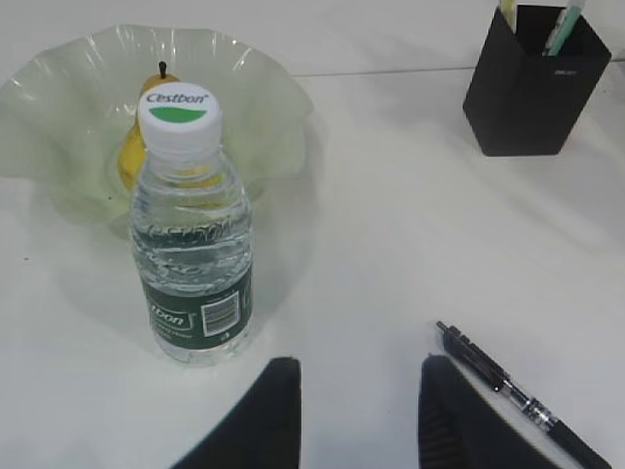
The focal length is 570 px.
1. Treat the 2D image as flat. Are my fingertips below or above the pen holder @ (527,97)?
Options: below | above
below
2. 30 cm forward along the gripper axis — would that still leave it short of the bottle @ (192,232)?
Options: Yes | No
No
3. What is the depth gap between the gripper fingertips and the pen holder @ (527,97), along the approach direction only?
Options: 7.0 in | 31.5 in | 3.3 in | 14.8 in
14.8 in
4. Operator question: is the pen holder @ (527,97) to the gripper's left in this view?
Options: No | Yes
No
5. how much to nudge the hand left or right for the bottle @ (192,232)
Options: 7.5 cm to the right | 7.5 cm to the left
7.5 cm to the left
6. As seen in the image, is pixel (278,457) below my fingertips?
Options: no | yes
yes
